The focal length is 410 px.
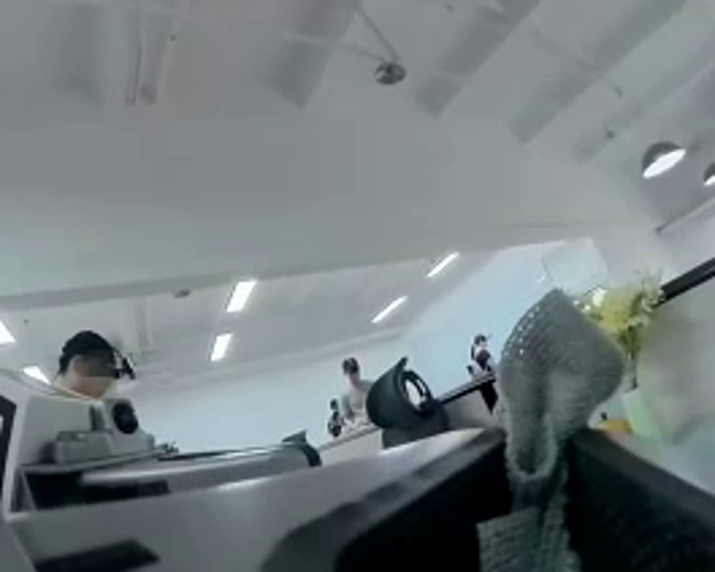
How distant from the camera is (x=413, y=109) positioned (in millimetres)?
3836

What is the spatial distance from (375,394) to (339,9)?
8.262ft

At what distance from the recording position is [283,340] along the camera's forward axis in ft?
20.558

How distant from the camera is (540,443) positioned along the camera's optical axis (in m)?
0.094

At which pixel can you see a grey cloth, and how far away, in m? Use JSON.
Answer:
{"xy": [529, 524], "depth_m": 0.093}

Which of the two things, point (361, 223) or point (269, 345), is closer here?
point (361, 223)

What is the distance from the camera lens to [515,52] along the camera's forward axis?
324.1 cm

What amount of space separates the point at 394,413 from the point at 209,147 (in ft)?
8.234

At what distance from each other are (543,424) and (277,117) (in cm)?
349.3

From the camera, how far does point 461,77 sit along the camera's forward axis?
132.05 inches

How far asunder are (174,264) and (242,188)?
69.3 cm

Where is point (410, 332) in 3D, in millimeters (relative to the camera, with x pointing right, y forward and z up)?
(836, 6896, -762)

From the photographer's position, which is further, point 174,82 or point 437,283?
point 437,283

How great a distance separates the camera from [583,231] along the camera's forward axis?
4.552 m

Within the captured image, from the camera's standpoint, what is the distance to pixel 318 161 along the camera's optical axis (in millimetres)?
3295

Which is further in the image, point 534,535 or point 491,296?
point 491,296

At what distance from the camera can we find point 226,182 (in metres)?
2.963

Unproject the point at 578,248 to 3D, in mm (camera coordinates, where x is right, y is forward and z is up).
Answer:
(2783, 4735, 443)
